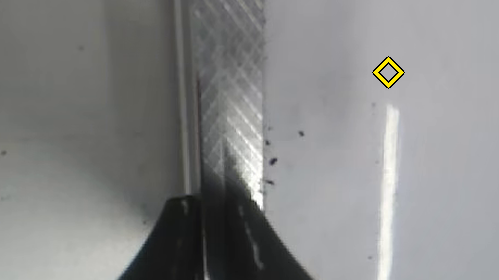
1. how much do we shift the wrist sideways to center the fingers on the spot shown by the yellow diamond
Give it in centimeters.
4.4 centimeters to the right
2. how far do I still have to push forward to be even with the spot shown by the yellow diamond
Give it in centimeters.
~2.4 centimeters
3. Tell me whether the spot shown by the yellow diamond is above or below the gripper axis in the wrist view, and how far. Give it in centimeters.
3.5 centimeters up
